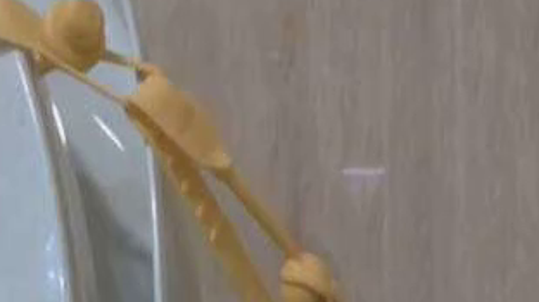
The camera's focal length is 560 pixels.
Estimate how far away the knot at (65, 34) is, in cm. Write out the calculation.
True span: about 1.6 cm
Edges: (42, 34), (104, 34)
Apparent span = 104 - 42 = 62 px
Distance from the camera = focal length * true span / apparent span = 560 * 1.6 / 62 = 14.5 cm
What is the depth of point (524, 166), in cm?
40.9
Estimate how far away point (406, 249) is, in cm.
40.9
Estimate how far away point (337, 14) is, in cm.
43.6
